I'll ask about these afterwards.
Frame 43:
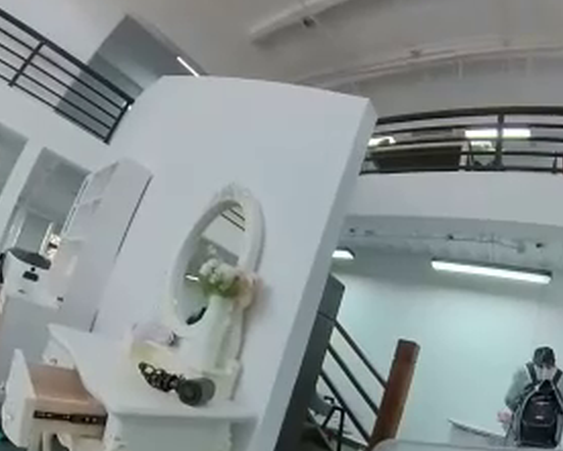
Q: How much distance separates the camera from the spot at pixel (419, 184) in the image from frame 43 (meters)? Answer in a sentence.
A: Along the camera's viewing axis, the spot at pixel (419, 184) in the image from frame 43 is 2.72 m out.
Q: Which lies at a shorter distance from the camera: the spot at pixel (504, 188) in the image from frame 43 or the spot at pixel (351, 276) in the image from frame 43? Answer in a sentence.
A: The nearer to the camera, of the spot at pixel (504, 188) in the image from frame 43 and the spot at pixel (351, 276) in the image from frame 43, is the spot at pixel (504, 188) in the image from frame 43.
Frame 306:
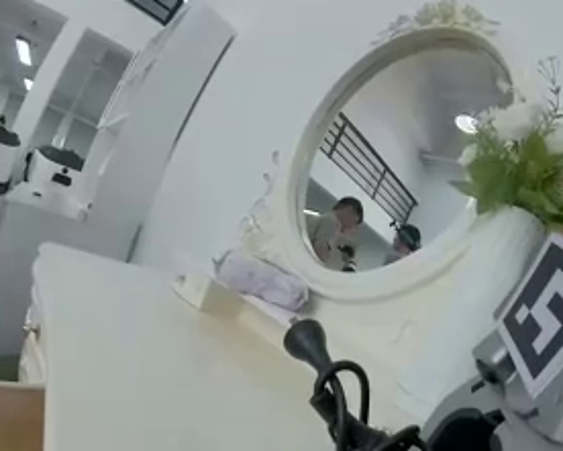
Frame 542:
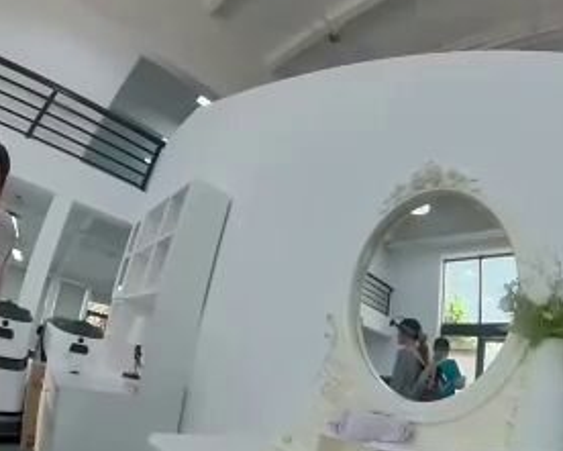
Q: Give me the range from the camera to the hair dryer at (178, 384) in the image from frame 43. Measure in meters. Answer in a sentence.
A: In camera coordinates, the hair dryer at (178, 384) in the image from frame 43 has a depth of 0.76 m.
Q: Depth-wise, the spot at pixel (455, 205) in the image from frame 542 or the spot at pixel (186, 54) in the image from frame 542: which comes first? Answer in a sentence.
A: Between the spot at pixel (455, 205) in the image from frame 542 and the spot at pixel (186, 54) in the image from frame 542, the one closer to the camera is the spot at pixel (455, 205) in the image from frame 542.
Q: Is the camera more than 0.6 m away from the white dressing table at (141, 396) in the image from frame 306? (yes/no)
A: No
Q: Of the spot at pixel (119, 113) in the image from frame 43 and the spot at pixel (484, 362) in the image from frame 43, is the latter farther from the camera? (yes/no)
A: No
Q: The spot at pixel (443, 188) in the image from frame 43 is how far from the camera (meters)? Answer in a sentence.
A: In camera coordinates, the spot at pixel (443, 188) in the image from frame 43 has a depth of 2.55 m.
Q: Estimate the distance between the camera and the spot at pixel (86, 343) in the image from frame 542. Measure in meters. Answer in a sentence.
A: Measured from the camera, the spot at pixel (86, 343) in the image from frame 542 is 2.31 m away.
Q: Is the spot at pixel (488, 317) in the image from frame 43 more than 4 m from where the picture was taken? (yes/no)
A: No
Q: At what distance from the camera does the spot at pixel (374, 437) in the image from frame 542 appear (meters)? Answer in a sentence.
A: The spot at pixel (374, 437) in the image from frame 542 is at a depth of 0.51 m.
